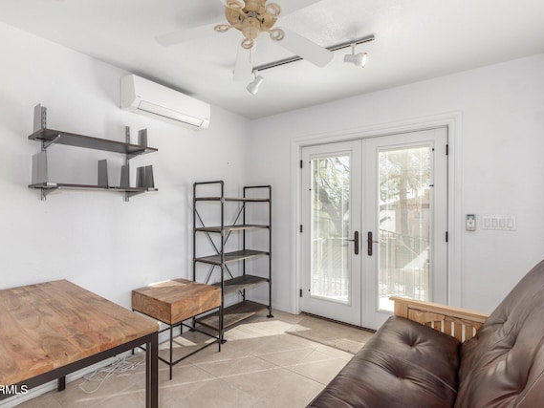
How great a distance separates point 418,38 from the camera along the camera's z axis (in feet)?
6.61

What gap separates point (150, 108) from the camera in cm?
247

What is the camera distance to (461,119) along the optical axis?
2.53 m

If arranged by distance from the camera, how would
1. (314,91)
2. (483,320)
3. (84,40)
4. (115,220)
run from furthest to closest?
(314,91)
(115,220)
(84,40)
(483,320)

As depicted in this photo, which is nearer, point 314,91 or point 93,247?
point 93,247

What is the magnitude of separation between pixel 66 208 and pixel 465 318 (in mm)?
2787

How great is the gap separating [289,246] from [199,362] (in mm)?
1606

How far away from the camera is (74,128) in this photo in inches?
84.7

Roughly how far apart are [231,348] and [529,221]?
8.74 feet

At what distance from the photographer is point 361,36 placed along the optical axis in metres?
1.98

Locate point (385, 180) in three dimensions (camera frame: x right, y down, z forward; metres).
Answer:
(1.15, -0.24, 2.96)

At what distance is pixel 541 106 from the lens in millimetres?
2225

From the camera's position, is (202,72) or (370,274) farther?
(370,274)

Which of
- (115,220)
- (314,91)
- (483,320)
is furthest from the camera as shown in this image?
(314,91)

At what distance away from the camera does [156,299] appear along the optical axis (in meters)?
2.27

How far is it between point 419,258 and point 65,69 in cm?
338

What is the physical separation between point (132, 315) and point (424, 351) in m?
1.50

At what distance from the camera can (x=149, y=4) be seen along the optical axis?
1.66 meters

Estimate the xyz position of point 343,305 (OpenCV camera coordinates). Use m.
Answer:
(0.79, 1.13, 3.23)

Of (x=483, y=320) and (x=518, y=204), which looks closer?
(x=483, y=320)

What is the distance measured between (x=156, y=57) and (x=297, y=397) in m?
2.73

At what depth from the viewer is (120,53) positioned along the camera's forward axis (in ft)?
7.14

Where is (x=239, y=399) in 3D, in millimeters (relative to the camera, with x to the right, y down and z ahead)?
(-224, 1336, 1960)
